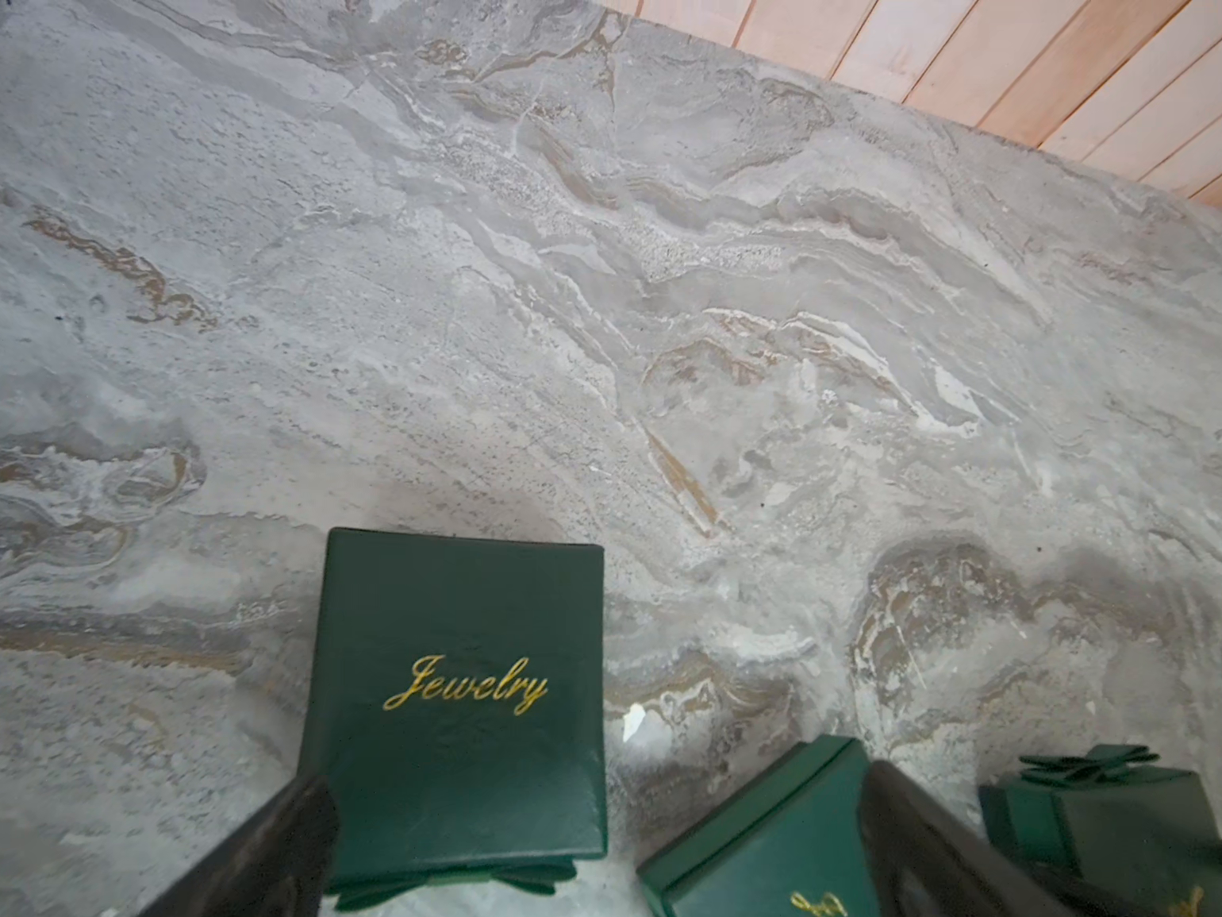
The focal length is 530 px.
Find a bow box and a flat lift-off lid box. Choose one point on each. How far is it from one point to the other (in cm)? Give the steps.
Bow box: pixel (457, 701), depth: about 14.9 cm
Flat lift-off lid box: pixel (753, 849), depth: about 16.0 cm
Offset across the image: about 9.8 cm
Depth offset = 16.0 - 14.9 = 1.1 cm
Total distance = sqrt(offset across the image^2 + depth offset^2) = sqrt(9.8^2 + 1.1^2) = 9.9 cm
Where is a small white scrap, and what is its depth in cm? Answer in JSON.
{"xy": [631, 721], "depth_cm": 19.7}
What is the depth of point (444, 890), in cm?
16.5
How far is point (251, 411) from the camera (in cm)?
19.2
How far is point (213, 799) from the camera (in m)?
0.16
